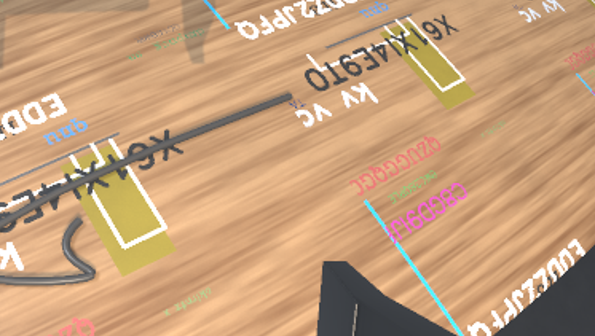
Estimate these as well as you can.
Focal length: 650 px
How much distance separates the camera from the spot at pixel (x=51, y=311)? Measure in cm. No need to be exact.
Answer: about 32 cm
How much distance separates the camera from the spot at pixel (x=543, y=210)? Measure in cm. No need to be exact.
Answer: about 45 cm
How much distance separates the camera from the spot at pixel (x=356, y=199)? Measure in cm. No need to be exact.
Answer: about 41 cm
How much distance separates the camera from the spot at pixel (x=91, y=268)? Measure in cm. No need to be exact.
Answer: about 34 cm
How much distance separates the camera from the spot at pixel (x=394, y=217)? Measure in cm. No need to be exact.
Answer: about 41 cm
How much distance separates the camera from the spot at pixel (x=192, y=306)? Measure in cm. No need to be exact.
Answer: about 35 cm
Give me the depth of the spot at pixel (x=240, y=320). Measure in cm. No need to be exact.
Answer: about 35 cm
